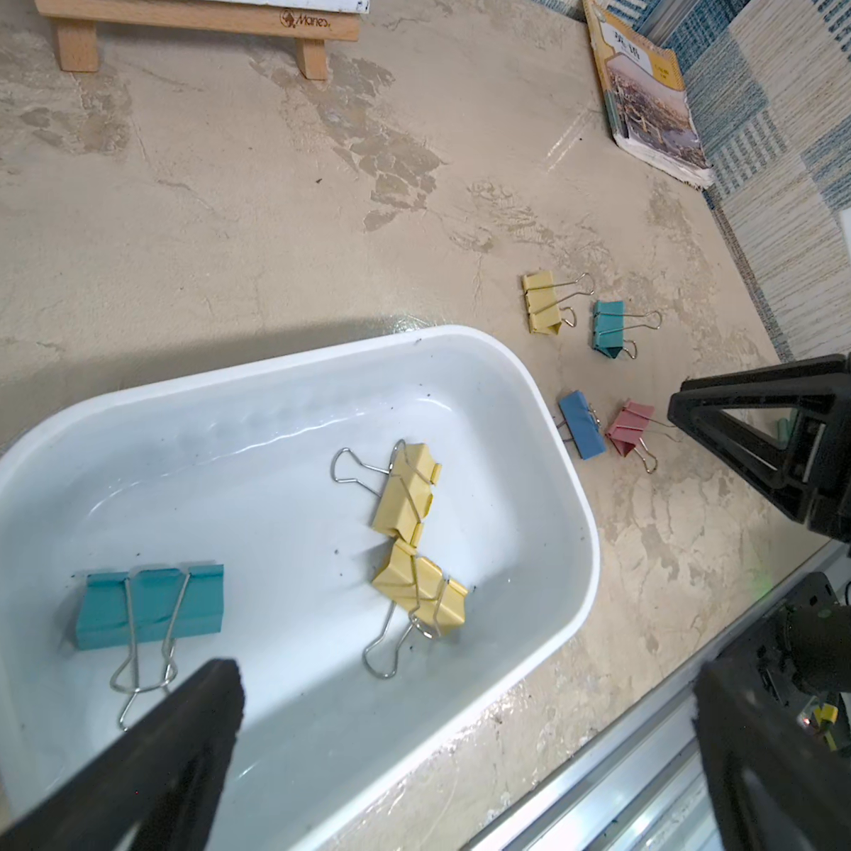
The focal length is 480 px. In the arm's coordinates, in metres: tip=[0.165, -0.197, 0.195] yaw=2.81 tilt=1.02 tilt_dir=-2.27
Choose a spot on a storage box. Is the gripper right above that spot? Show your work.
Storage box: pixel (256, 397)
Spot straight below the gripper: (294, 668)
Offset right in the image ≈ -0.042 m
Offset up in the image ≈ 0.103 m
Image right, in the arm's axes = (cos(yaw), sin(yaw)) = (cos(2.81), sin(2.81)) = (-0.946, 0.326)
Image up, in the arm's axes = (-sin(yaw), cos(yaw)) = (-0.326, -0.946)
Move = offset right × image right + offset up × image up = -0.042 × (-0.946, 0.326) + 0.103 × (-0.326, -0.946) = (0.006, -0.111) m
Target = tip + move = (0.165, -0.197) + (0.006, -0.111) = (0.171, -0.308) m
Distance to move = √(0.006² + (-0.111)²) = 0.111 m
Lined up (within 0.02 m)? 0.111 ≥ 0.02, so no
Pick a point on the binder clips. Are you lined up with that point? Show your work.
Binder clips: pixel (405, 491)
Spot straight below the gripper: (294, 668)
Offset right in the image ≈ 0.044 m
Offset up in the image ≈ 0.084 m
Image right, in the arm's axes = (cos(yaw), sin(yaw)) = (cos(2.81), sin(2.81)) = (-0.946, 0.326)
Image up, in the arm's axes = (-sin(yaw), cos(yaw)) = (-0.326, -0.946)
Move = offset right × image right + offset up × image up = 0.044 × (-0.946, 0.326) + 0.084 × (-0.326, -0.946) = (-0.069, -0.065) m
Target = tip + move = (0.165, -0.197) + (-0.069, -0.065) = (0.096, -0.262) m
Distance to move = √((-0.069)² + (-0.065)²) = 0.095 m
Lined up (within 0.02 m)? 0.095 ≥ 0.02, so no
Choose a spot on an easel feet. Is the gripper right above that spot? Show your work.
Easel feet: pixel (77, 43)
Spot straight below the gripper: (294, 668)
Offset right in the image ≈ -0.170 m
Offset up in the image ≈ 0.303 m
Image right, in the arm's axes = (cos(yaw), sin(yaw)) = (cos(2.81), sin(2.81)) = (-0.946, 0.326)
Image up, in the arm's axes = (-sin(yaw), cos(yaw)) = (-0.326, -0.946)
Move = offset right × image right + offset up × image up = -0.170 × (-0.946, 0.326) + 0.303 × (-0.326, -0.946) = (0.062, -0.342) m
Target = tip + move = (0.165, -0.197) + (0.062, -0.342) = (0.227, -0.539) m
Distance to move = √(0.062² + (-0.342)²) = 0.348 m
Lined up (within 0.02 m)? 0.348 ≥ 0.02, so no
